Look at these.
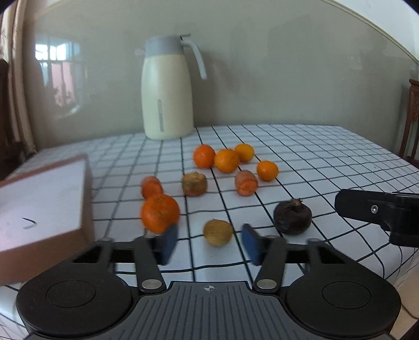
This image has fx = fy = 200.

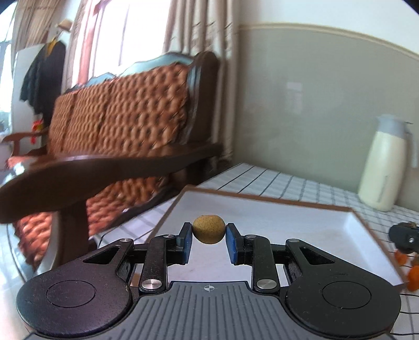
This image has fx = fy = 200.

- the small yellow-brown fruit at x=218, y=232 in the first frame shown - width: 0.03 m
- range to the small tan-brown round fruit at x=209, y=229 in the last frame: 0.13 m
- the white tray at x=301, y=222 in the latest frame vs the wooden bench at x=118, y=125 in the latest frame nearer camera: the white tray
